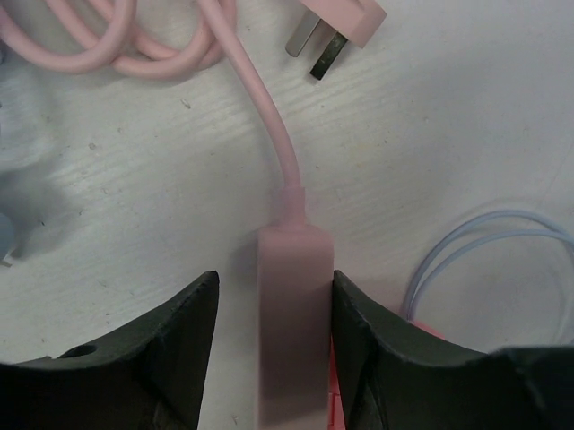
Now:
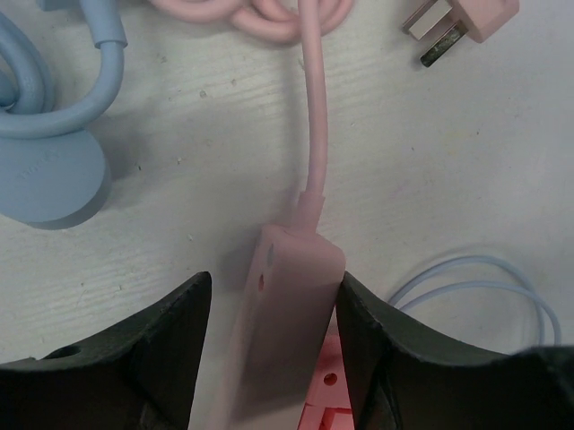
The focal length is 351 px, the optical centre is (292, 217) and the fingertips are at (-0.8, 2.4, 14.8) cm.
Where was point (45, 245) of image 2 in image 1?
out of view
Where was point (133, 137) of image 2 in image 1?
[35, 191]
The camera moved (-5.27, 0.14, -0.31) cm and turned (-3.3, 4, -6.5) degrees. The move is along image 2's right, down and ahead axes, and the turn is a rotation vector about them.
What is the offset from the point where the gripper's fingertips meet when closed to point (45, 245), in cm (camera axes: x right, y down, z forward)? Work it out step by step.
Same point in image 1: out of view, so can't triangulate
Depth by eye ≈ 14.4 cm
Right of the camera ≈ -10.3 cm
Down from the camera ≈ 1.2 cm
Offset = (right, down, depth) - fingertips = (-10.3, 1.2, 14.4) - (-0.8, 2.4, 14.8) = (-9.5, -1.2, -0.4) cm
Would the fingertips close on that exact spot? no
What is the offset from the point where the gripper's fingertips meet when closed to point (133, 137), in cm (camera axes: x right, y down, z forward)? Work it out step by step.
Same point in image 1: (35, 191)
Lens distortion: small
With the camera's turn undone = (35, 191) rotated by (3.3, -4, 6.5) degrees = (-1, 136)
Parallax in x = -1 - 133 = -134 px
Pixels from centre = -1 - 292 = -293 px
Depth = (focal length × move right - pixels from centre × move ahead) / parallax = (351 × (-5.27) - (-293) × (-0.31)) / (-134) = (-1849.77 - 90.83) / (-134) = -1940.6 / (-134) = 14.5 cm
Right of the camera ≈ -6.7 cm
Down from the camera ≈ -3.4 cm
Offset = (right, down, depth) - fingertips = (-6.7, -3.4, 14.5) - (-0.8, 2.4, 14.8) = (-5.9, -5.8, -0.3) cm
Would the fingertips close on that exact spot? no
